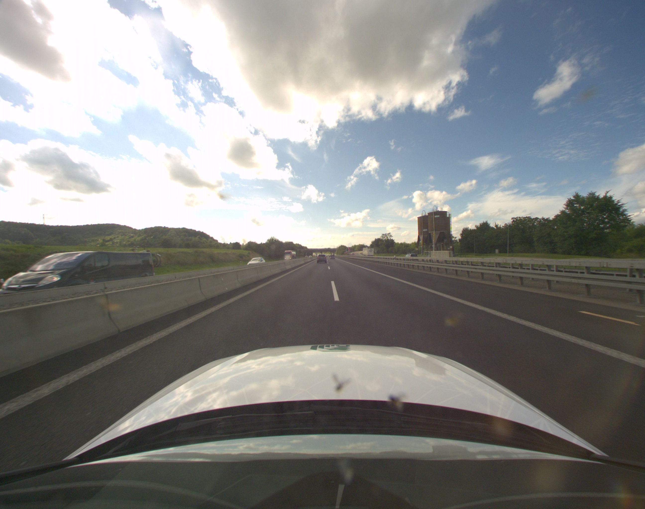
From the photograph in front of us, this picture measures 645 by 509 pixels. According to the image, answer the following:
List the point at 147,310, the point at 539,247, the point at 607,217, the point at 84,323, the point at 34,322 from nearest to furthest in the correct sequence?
1. the point at 34,322
2. the point at 84,323
3. the point at 147,310
4. the point at 607,217
5. the point at 539,247

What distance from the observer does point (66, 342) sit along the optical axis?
3.94 meters

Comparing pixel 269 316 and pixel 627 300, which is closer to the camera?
pixel 269 316

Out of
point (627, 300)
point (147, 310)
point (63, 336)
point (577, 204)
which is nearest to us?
point (63, 336)

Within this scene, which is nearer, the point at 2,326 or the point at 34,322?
the point at 2,326

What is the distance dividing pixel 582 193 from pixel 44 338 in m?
69.1

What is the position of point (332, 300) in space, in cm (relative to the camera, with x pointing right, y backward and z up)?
(19, -811, -156)

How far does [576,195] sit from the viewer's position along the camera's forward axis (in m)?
46.9

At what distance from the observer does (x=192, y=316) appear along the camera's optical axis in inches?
243

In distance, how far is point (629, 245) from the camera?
55927 mm

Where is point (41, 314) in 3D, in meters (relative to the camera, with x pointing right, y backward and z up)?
(-4.43, -3.74, -0.93)

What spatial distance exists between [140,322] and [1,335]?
222 centimetres

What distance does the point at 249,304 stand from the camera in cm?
756

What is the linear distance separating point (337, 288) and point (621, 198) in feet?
193

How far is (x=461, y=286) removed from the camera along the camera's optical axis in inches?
423

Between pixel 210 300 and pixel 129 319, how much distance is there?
10.2 feet

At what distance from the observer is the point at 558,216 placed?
50.5 metres

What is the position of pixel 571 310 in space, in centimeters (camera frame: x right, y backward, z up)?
(615, -608, -144)

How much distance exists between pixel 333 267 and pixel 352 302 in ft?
72.6

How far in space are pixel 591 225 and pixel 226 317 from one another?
200ft

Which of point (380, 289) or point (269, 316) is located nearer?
point (269, 316)

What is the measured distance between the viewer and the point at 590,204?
42931mm

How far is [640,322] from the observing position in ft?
16.3
